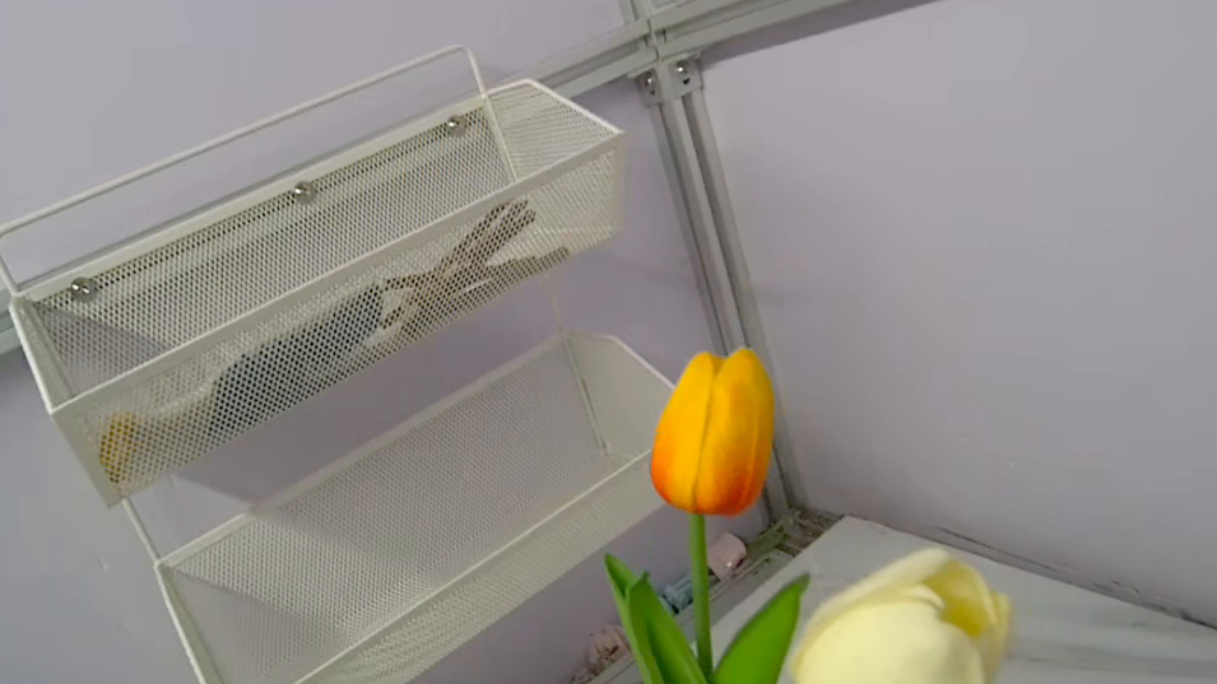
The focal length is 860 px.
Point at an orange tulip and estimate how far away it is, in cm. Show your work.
Pixel: (715, 424)
Edge pixels: (659, 423), (771, 438)
Size in pixels = sqrt((771 - 659)^2 + (438 - 423)^2) = 113 px
Actual size: about 3.0 cm
Depth = focal length * actual size / size in pixels = 860 * 3.0 / 113 = 22.8 cm
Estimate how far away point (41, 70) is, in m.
0.488
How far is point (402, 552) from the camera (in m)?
0.595
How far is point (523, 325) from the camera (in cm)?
63.7
